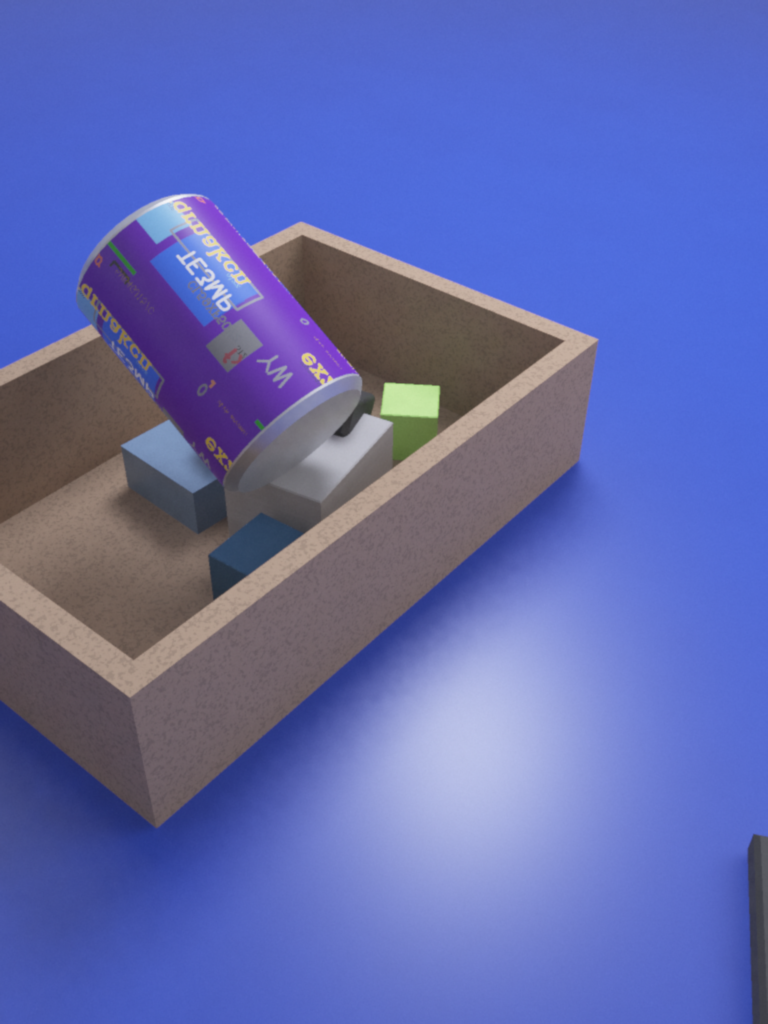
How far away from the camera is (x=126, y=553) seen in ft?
1.737

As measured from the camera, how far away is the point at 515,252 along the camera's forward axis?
77.9 cm

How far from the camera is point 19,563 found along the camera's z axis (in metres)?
0.523

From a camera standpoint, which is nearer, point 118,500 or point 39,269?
point 118,500

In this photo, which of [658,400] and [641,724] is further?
[658,400]

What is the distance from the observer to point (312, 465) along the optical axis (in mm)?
504

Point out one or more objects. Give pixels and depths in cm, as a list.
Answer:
- can (216,340): 43.7 cm

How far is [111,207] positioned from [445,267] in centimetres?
26.1

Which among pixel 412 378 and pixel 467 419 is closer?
pixel 467 419

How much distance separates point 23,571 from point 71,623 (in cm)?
13.8

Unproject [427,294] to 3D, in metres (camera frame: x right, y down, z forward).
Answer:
(0.023, -0.116, 0.591)

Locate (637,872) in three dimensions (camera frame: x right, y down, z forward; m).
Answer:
(0.093, 0.132, 0.405)

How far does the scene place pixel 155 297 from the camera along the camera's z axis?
44.1 centimetres

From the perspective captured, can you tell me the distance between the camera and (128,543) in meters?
0.535

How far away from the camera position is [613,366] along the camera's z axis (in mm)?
667

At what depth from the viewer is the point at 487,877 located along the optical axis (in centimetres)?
40.3

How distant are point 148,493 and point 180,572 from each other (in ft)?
0.187
